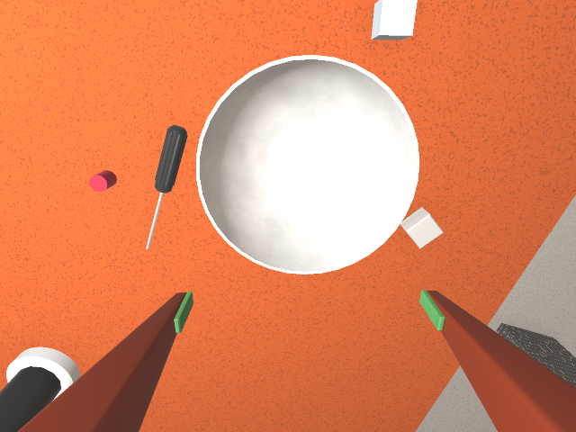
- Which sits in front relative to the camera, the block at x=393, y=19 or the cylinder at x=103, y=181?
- It looks like the block is nearer.
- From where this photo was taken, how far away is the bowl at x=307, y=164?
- I'd say 36.2 cm.
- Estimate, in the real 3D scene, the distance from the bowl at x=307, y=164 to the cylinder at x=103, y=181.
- roughly 22.0 cm
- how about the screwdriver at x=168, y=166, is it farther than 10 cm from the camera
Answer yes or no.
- Yes.
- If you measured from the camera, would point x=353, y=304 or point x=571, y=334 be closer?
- Point x=353, y=304 is nearer.
